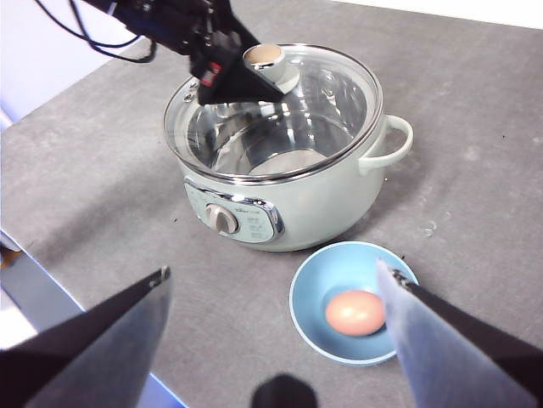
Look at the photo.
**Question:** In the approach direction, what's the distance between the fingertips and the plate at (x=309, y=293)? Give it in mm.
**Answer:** That'd be 214 mm.

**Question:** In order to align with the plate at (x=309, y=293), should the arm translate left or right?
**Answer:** right

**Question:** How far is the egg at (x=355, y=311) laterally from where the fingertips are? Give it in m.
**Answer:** 0.073 m right or so.

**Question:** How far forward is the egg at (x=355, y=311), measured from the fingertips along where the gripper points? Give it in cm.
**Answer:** The egg at (x=355, y=311) is 18.6 cm ahead.

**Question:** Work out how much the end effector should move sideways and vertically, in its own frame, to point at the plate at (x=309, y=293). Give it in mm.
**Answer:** It's 32 mm right and 154 mm down.

